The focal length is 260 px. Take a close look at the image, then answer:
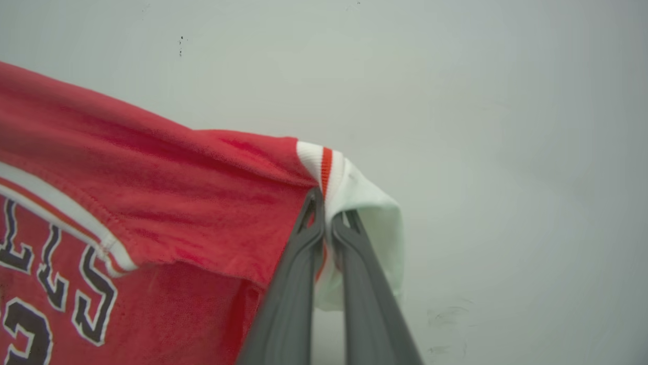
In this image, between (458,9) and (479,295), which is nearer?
(458,9)

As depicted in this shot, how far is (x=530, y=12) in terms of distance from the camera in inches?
14.54

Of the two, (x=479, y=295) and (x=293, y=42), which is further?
(x=479, y=295)

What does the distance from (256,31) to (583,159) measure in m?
0.629

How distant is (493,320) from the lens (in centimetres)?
53.9

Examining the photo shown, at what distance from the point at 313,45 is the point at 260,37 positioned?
0.093 m

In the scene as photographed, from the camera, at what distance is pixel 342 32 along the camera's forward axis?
0.421 meters

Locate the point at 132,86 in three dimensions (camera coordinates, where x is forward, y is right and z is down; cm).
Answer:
(46.9, -36.2, -18.1)

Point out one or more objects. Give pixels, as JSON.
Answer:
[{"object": "garment", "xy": [164, 188]}]

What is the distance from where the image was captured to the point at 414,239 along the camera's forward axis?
1.649 feet

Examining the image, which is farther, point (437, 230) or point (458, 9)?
point (437, 230)

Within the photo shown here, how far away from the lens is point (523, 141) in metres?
0.442

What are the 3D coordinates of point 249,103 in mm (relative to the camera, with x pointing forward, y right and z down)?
(461, -135, -144)

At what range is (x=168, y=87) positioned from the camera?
46.5cm

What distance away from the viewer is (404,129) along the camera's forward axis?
0.452 m

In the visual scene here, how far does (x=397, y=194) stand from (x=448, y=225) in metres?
0.120

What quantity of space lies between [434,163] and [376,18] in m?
0.266

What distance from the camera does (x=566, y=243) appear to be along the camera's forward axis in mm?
482
